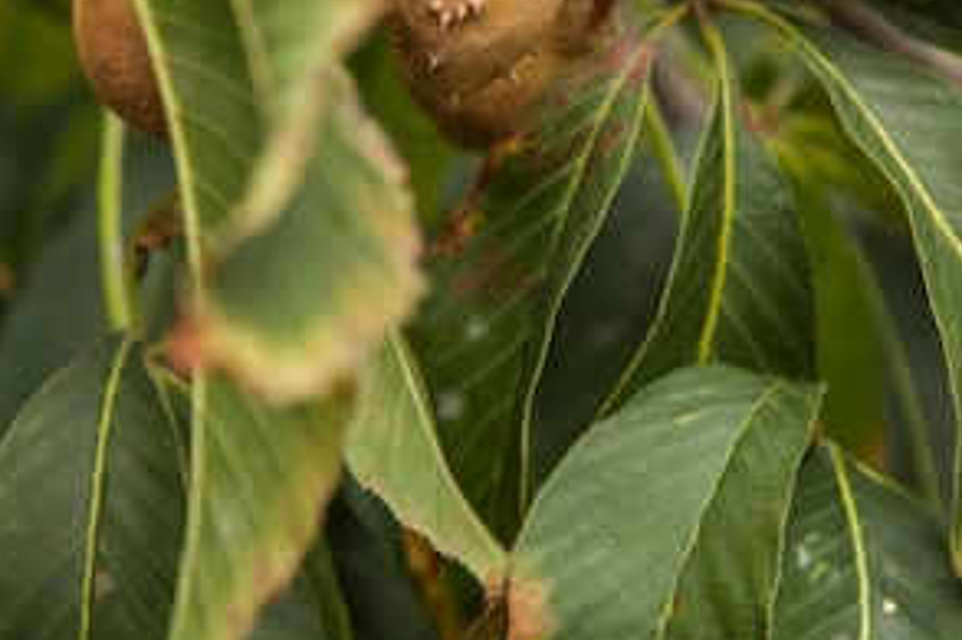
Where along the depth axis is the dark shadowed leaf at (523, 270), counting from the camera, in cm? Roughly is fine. ~56 centimeters
